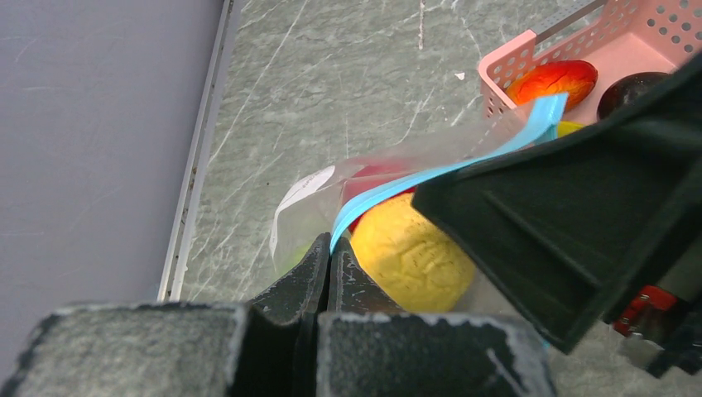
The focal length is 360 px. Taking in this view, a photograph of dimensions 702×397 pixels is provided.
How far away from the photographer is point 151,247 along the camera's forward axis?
1.469 ft

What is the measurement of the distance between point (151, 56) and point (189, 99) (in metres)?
0.080

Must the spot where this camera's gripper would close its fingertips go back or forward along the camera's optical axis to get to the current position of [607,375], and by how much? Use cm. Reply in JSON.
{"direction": "forward", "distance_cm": 14.1}

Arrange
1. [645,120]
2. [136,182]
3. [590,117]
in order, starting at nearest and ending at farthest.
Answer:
[645,120], [590,117], [136,182]

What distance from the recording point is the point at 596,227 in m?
0.102

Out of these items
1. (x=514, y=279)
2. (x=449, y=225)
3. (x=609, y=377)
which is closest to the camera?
(x=514, y=279)

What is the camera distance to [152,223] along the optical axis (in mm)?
453

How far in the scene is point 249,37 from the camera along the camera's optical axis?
53.3cm

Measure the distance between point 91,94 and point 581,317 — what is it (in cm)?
46.9

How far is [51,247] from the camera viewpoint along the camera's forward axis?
0.338 metres

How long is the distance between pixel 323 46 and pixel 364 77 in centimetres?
8.6

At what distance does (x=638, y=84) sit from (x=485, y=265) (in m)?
0.298

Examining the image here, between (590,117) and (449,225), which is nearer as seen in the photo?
(449,225)

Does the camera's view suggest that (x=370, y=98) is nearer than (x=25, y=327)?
No

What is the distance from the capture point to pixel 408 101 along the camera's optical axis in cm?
42.8

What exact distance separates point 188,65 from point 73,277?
0.335 metres

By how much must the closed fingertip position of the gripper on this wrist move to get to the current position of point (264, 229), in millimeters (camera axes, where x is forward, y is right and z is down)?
(264, -93, 16)

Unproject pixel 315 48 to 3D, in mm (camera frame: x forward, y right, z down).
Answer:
(494, -47, -211)

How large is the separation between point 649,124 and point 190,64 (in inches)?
23.05

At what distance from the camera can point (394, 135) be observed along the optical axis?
41.7cm

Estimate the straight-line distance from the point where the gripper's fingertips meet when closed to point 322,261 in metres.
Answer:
0.039

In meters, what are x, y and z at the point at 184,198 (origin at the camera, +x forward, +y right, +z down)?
(0.480, -0.224, -0.003)

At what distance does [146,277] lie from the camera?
0.438 meters

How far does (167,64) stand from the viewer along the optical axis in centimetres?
49.5

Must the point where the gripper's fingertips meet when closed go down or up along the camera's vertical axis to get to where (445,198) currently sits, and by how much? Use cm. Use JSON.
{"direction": "up", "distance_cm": 1.8}

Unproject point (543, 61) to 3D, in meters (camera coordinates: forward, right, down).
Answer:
(0.359, 0.196, -0.141)

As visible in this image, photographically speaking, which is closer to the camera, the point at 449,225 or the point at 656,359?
the point at 656,359
